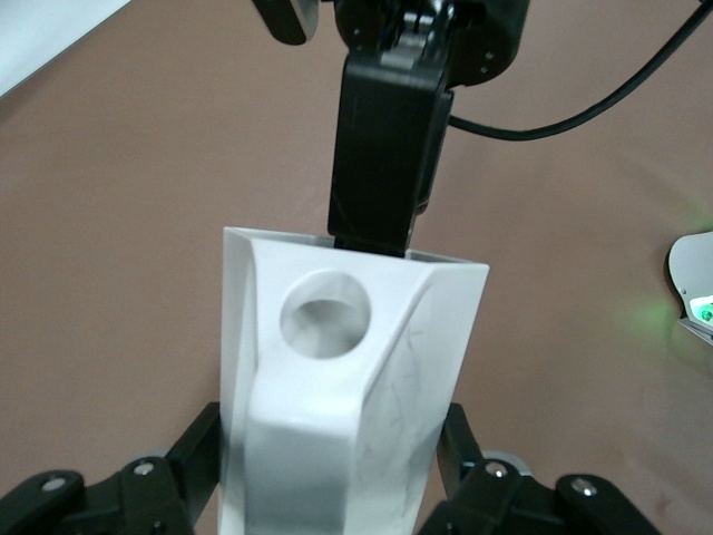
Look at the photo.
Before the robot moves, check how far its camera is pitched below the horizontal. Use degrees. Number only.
68

